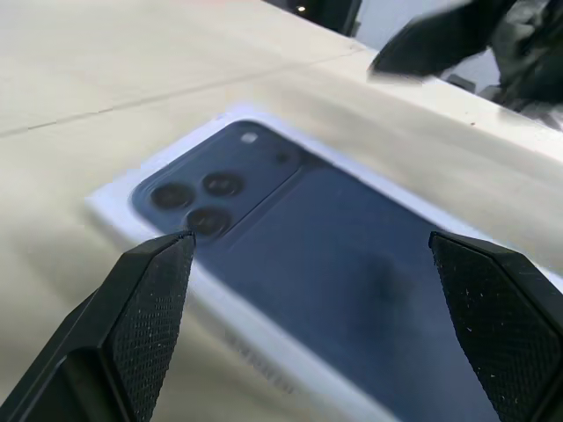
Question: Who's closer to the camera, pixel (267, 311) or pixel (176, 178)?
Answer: Pixel (267, 311) is closest.

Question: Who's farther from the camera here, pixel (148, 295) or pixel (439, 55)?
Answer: That would be pixel (439, 55).

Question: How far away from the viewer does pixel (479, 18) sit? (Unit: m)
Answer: Its depth is about 0.172m.

